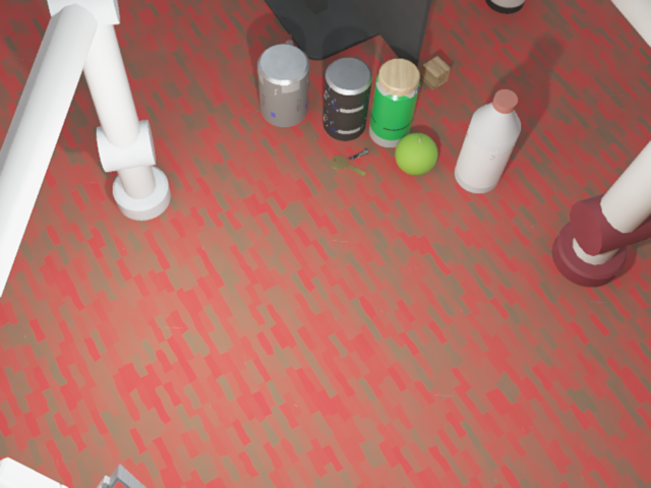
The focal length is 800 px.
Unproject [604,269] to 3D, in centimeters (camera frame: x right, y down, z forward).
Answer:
(38.1, 3.5, 108.5)

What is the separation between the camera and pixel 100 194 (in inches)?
45.27

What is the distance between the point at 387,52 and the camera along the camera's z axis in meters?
1.289

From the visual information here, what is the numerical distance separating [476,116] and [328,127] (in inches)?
9.19

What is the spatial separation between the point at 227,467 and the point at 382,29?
0.655 meters

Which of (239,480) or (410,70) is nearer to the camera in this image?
(239,480)

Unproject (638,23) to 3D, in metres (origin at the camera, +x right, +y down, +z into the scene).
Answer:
(0.346, -0.243, 0.879)

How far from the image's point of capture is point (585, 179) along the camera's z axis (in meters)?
1.192

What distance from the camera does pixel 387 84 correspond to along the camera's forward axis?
3.550 feet

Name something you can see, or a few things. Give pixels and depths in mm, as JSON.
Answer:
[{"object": "cube", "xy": [434, 72], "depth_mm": 1235}, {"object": "key", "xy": [344, 165], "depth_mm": 1184}, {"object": "can", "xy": [284, 84], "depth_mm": 1120}]

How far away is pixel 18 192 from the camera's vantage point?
764 millimetres

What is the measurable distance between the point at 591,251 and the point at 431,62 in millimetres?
405

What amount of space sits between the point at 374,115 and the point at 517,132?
20.9 cm

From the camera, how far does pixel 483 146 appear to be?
3.523ft

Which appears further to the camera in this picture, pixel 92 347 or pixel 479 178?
pixel 479 178

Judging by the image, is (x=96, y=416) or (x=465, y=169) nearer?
(x=96, y=416)

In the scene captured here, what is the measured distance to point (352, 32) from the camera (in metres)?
1.293

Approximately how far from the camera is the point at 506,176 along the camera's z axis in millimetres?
1190
